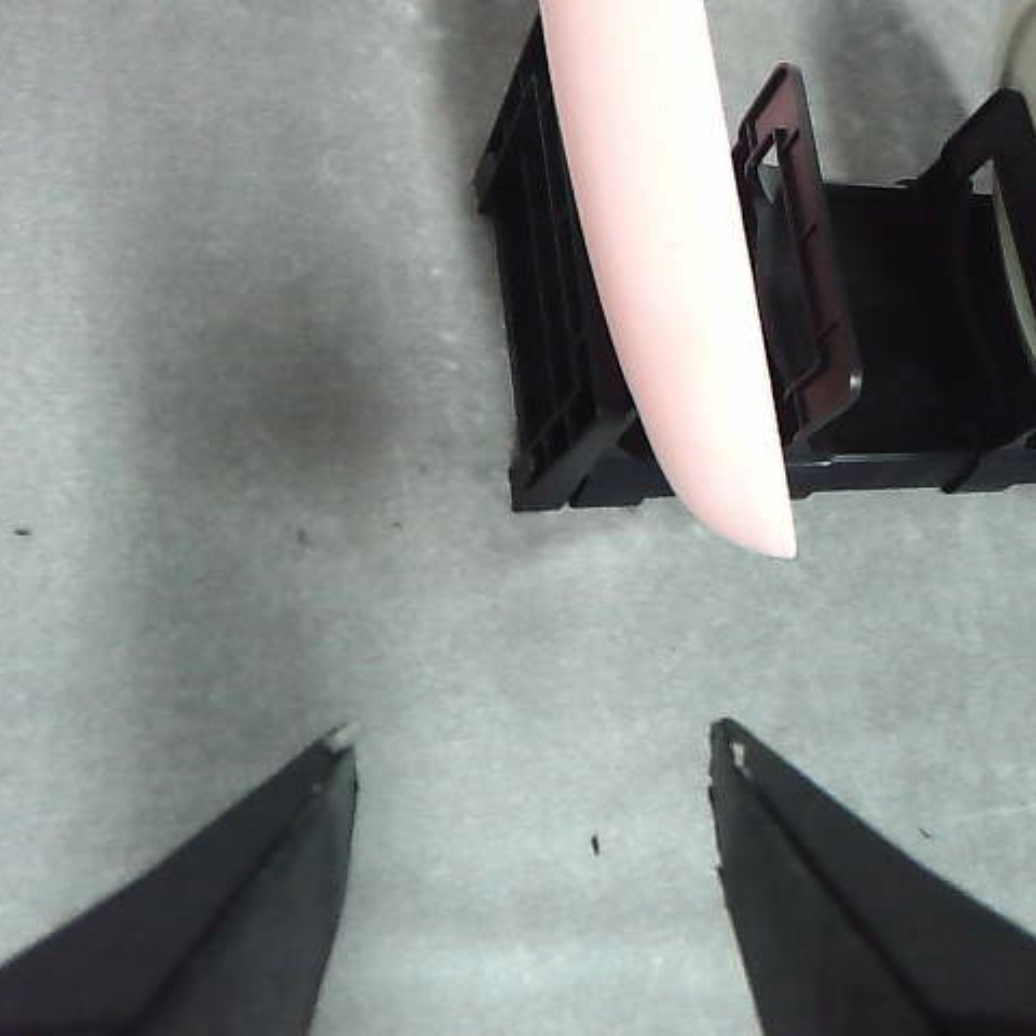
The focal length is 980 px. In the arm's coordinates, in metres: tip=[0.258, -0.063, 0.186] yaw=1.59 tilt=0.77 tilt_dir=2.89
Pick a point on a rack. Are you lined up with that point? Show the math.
Rack: pixel (564, 367)
Where the gripper would land if lowered vertically: (390, 842)
Error right in the image ≈ 0.034 m
Error up in the image ≈ 0.121 m
Image right, in the arm's axes = (cos(yaw), sin(yaw)) = (cos(1.59), sin(1.59)) = (-0.019, 1.000)
Image up, in the arm's axes = (-sin(yaw), cos(yaw)) = (-1.000, -0.019)
Move = error right × image right + error up × image up = 0.034 × (-0.019, 1.000) + 0.121 × (-1.000, -0.019) = (-0.122, 0.032) m
New position = tip + move = (0.258, -0.063) + (-0.122, 0.032) = (0.136, -0.031) m
Length of the move = √((-0.122)² + 0.032²) = 0.126 m
Lined up (within 0.02 m)? 0.126 ≥ 0.02, so no
